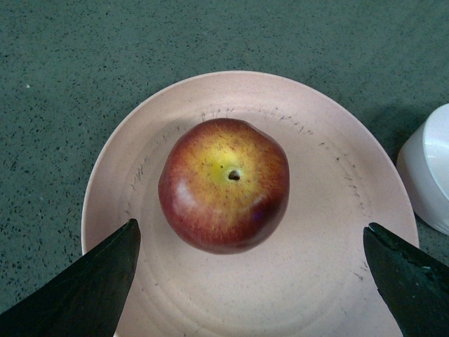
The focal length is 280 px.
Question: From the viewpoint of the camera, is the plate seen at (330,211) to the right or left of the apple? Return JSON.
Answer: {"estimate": "right"}

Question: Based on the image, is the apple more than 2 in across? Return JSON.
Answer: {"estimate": true}

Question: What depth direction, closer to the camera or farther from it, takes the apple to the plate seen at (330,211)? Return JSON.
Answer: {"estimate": "farther"}

